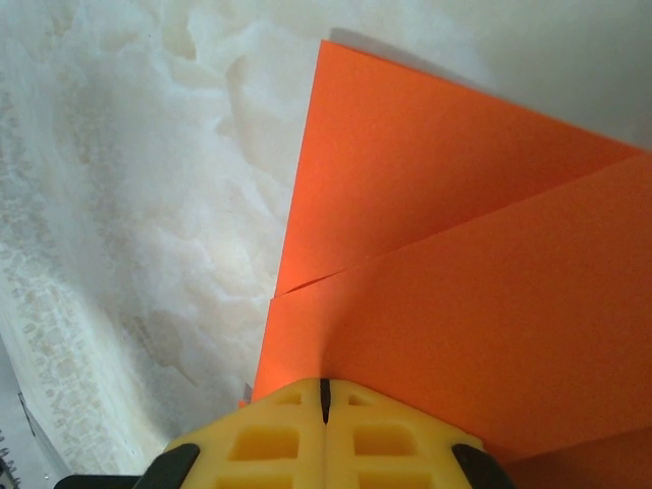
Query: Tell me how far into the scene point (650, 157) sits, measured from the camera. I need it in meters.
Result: 0.044 m
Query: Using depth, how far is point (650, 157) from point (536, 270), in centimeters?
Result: 1.9 cm
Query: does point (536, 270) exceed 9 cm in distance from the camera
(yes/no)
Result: No
